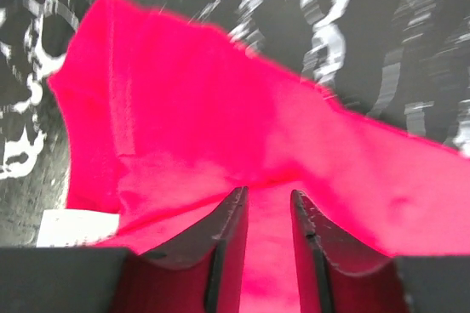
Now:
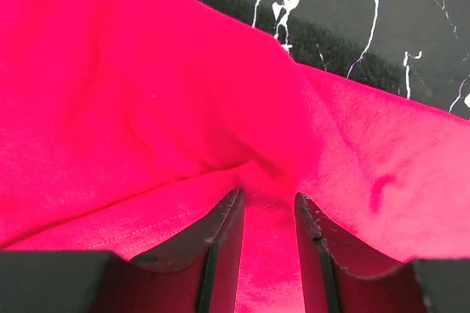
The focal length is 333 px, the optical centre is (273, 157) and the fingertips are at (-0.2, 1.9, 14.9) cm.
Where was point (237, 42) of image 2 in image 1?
[292, 90]
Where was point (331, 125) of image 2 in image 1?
[359, 153]
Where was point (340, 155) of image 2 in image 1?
[365, 176]
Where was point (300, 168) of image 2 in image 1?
[335, 185]
